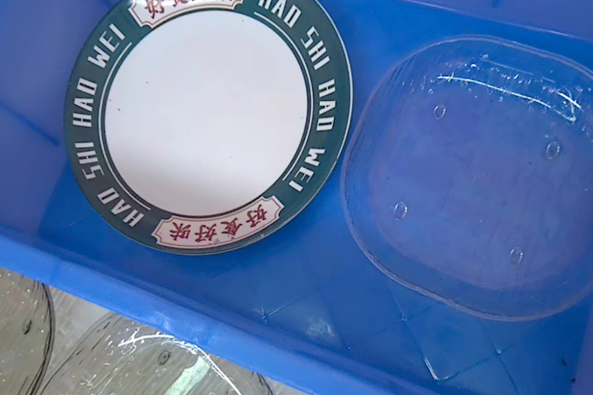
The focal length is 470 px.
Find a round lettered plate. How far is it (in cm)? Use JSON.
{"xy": [208, 86], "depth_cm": 29.9}
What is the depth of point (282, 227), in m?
0.28
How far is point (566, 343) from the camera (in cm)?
24.5
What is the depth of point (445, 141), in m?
0.27
